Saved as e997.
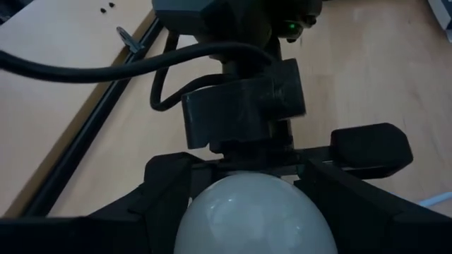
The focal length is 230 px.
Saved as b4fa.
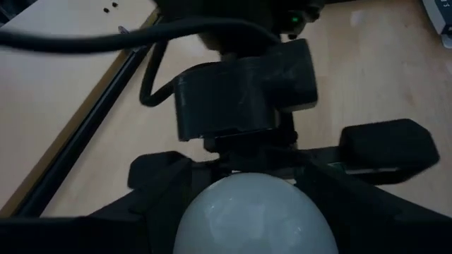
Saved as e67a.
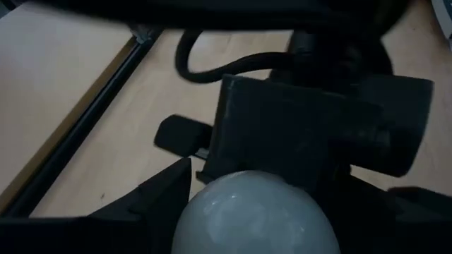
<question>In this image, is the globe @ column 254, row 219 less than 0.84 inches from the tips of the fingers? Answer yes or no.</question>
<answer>No.</answer>
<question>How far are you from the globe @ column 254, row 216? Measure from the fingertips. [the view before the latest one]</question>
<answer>1.6 inches.</answer>
